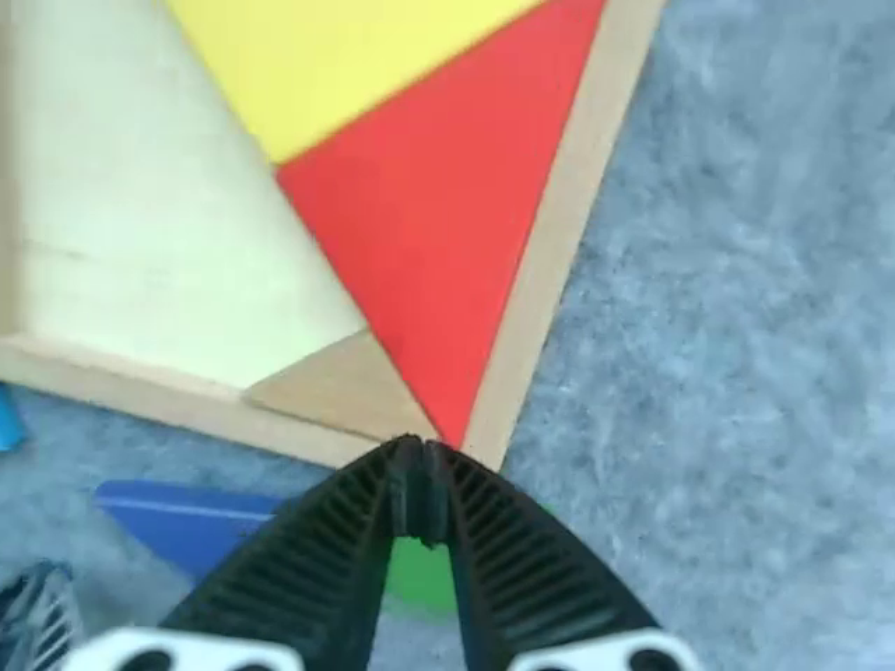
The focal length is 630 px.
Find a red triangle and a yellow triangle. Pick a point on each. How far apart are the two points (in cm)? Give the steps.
Red triangle: at (417, 199), depth ≈ 11.8 cm
Yellow triangle: at (299, 66), depth ≈ 11.1 cm
Offset across the image ≈ 2.9 cm
Depth offset = 11.8 − 11.1 = 0.7 cm
Distance = √(offset across the image² + depth offset²) = √(2.9² + 0.7²) = 3.0 cm
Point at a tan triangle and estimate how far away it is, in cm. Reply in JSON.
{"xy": [346, 387], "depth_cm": 13.6}
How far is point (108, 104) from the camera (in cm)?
12.3
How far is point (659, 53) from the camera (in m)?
0.116
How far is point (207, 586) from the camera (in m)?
0.083
